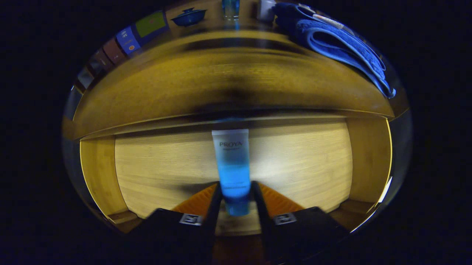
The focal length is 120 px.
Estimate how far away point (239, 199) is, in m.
0.12
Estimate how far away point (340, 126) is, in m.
0.16
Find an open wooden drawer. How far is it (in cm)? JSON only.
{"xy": [166, 165], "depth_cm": 15.0}
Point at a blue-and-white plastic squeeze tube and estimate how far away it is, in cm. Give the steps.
Pixel: (231, 162)
Endpoints: (218, 173), (249, 172)
Apparent size = sqrt((249 - 218)^2 + (173 - 172)^2) = 31 px
Physical size: about 3.3 cm
Depth = focal length * physical size / apparent size = 120 * 3.3 / 31 = 12.8 cm
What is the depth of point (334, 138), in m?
0.16
